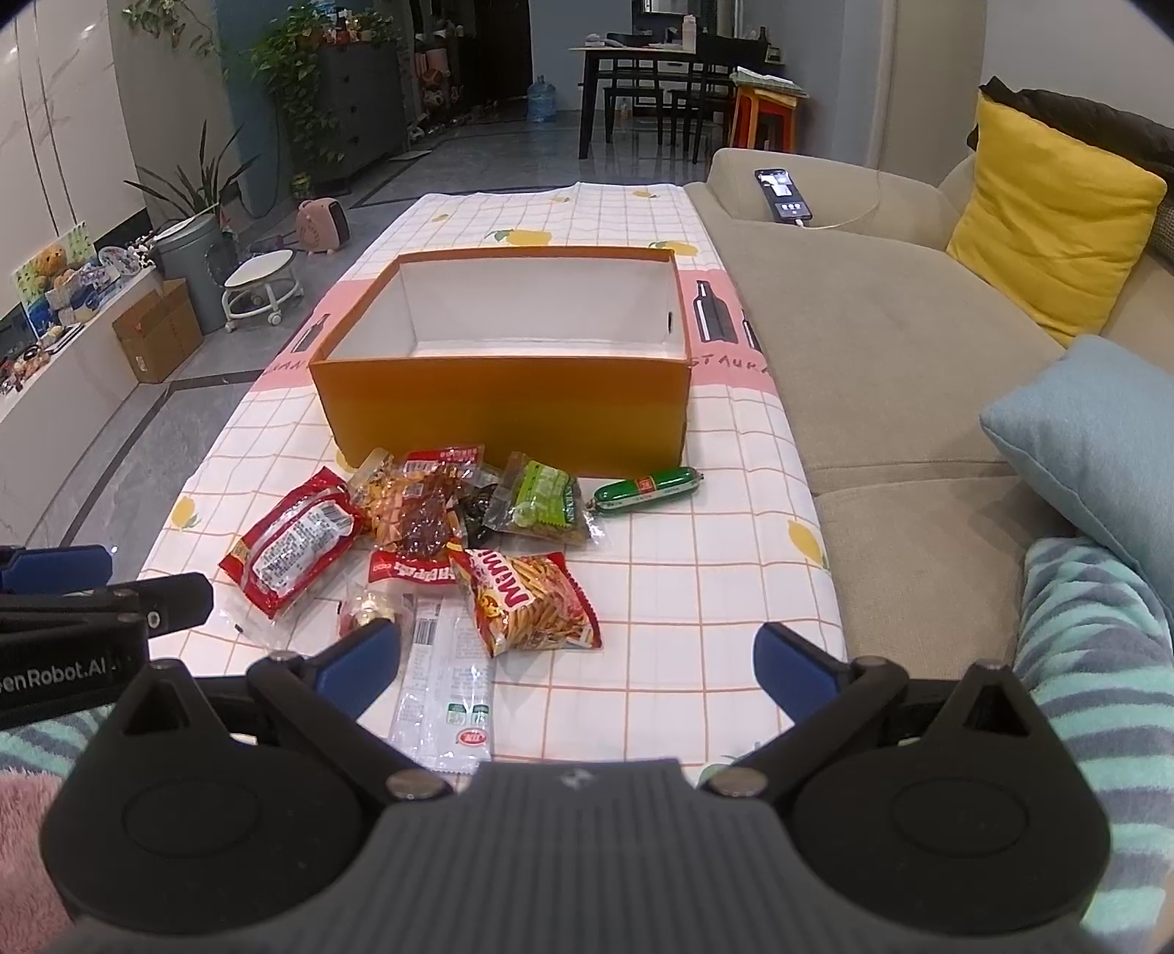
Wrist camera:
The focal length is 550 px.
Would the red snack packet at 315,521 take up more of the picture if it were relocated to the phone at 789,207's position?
No.
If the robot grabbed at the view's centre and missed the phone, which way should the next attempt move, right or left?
Right.
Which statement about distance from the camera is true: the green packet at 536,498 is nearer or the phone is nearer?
The green packet is nearer.
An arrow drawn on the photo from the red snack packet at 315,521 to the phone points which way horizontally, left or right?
Right.
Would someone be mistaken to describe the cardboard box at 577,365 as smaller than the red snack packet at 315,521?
Yes.
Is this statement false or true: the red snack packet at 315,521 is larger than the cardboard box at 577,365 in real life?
False.
